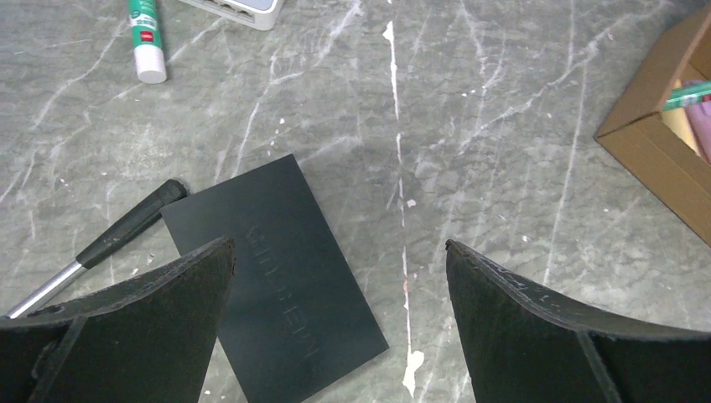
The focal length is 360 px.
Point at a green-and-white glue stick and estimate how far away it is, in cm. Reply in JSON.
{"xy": [149, 56], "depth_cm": 26.9}
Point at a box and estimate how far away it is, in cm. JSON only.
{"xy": [635, 136], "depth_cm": 33.4}
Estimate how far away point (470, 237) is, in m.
0.32
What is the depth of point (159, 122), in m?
0.28
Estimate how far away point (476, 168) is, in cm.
33.0
